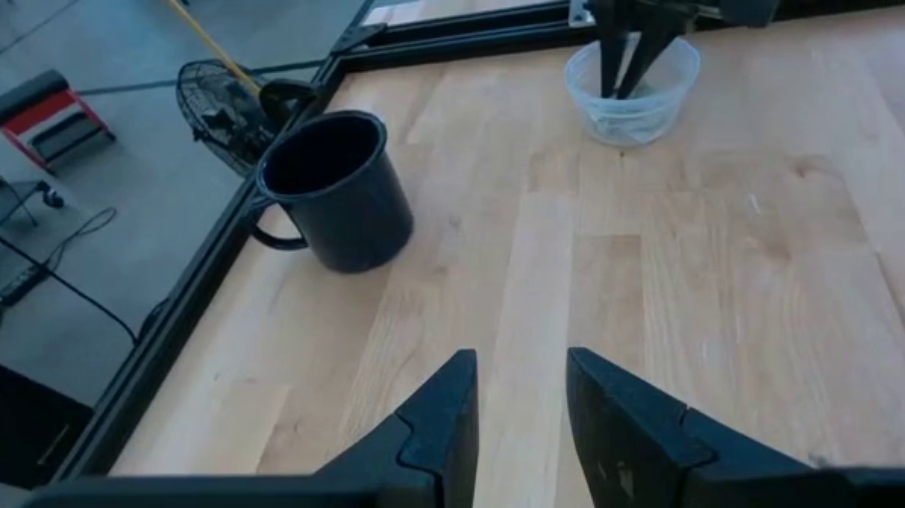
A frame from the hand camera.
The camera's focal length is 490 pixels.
How far to the side of the end effector does the black cup lie? Say it as you would aloud.
Thirteen centimetres to the left
